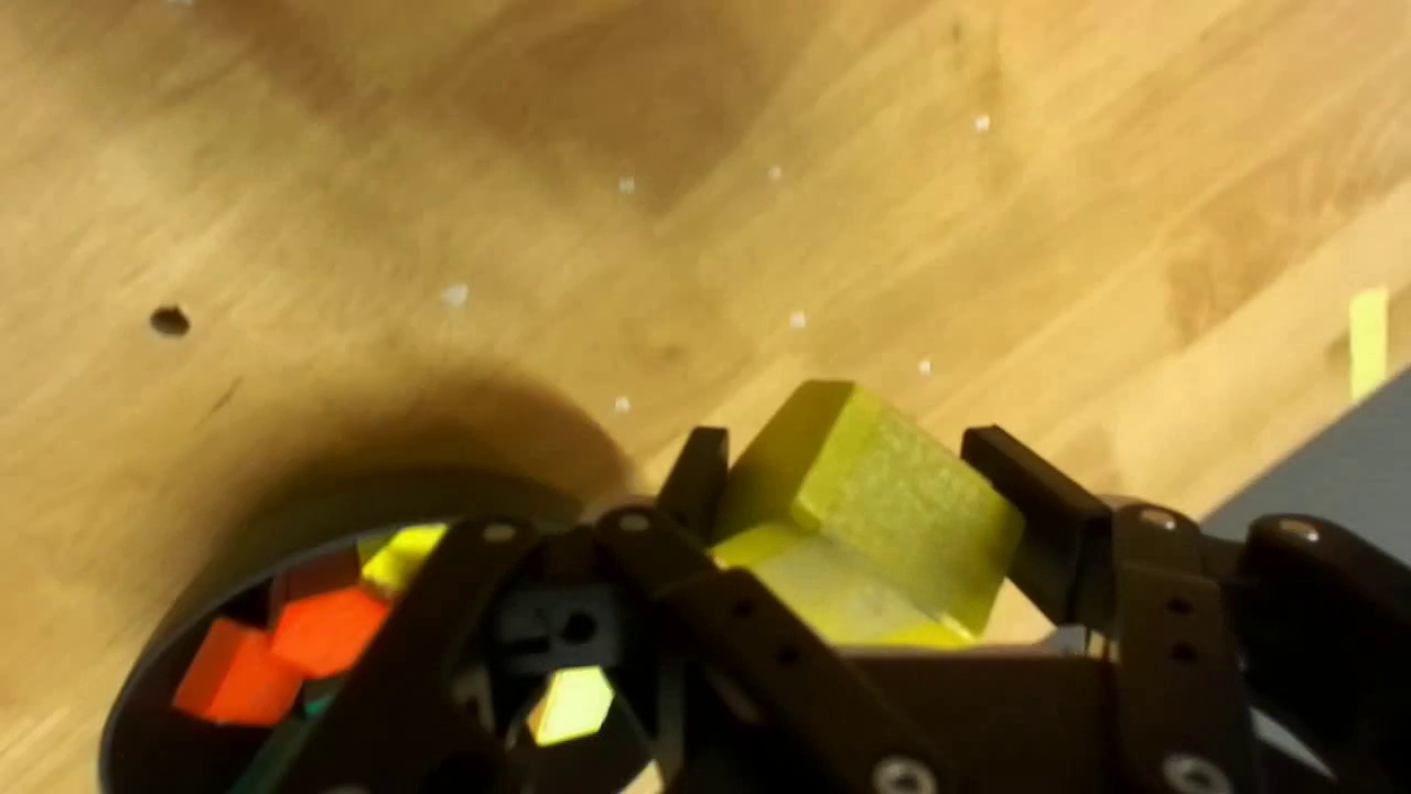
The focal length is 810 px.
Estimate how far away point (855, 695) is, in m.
0.077
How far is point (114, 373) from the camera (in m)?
0.225
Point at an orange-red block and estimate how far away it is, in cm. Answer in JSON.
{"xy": [237, 690], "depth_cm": 25.8}
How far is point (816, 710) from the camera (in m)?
0.075
